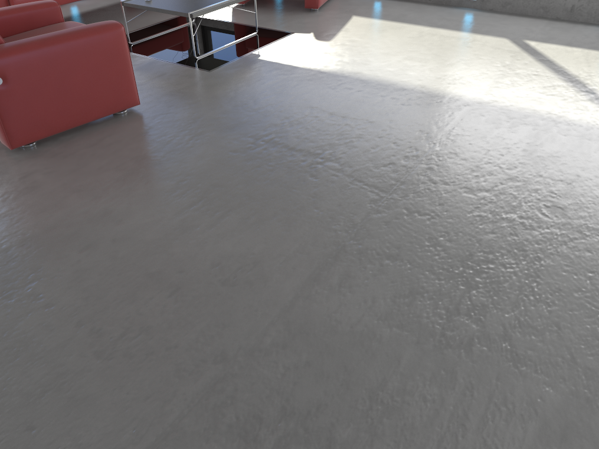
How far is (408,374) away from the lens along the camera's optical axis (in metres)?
2.05

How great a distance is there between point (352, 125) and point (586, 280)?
1.97 metres

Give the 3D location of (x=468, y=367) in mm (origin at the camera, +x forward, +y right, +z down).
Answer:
(2068, 669, 567)

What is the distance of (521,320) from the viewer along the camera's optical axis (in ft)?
7.43

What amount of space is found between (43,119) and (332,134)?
200cm

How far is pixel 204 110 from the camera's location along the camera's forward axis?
13.5 ft

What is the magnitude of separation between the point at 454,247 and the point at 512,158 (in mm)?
1099

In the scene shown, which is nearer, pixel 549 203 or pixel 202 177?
pixel 549 203

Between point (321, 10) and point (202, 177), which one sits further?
point (321, 10)

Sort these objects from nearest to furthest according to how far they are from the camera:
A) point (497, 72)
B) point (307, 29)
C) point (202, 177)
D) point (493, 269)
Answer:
point (493, 269) < point (202, 177) < point (497, 72) < point (307, 29)

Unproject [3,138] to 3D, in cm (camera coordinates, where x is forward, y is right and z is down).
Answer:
(351, -199, -57)

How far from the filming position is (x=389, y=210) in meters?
2.96

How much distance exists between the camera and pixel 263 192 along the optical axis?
123 inches

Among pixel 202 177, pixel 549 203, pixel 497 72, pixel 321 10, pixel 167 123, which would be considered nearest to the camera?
pixel 549 203

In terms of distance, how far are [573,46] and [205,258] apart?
457 cm

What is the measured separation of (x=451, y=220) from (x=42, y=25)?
3642mm

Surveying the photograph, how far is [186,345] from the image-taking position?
2.18m

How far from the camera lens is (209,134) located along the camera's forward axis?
377 cm

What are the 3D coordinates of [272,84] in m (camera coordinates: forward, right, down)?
(4.54, -0.23, -1.21)

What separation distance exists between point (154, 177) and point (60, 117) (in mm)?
978

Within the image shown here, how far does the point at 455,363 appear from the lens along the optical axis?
82.0 inches

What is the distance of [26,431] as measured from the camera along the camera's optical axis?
1870 millimetres

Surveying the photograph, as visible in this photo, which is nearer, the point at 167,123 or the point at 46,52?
the point at 46,52
